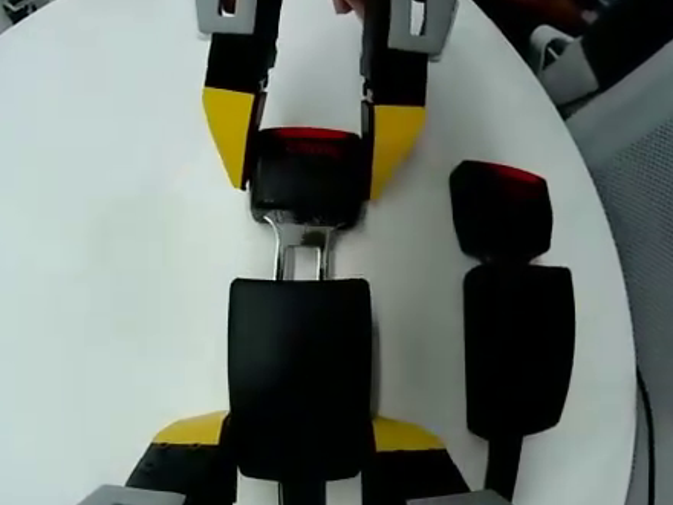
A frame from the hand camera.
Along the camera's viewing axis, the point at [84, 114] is 16.6 cm out.
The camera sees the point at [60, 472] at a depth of 9.2 cm.
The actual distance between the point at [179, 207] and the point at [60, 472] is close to 16.2 cm.
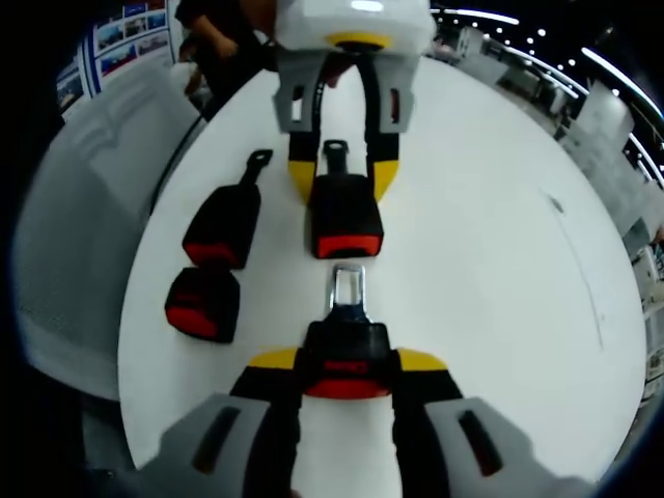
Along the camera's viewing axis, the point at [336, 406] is 11.4 cm out.
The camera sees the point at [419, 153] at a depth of 24.9 cm.
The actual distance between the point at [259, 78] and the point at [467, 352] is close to 73.8 cm.
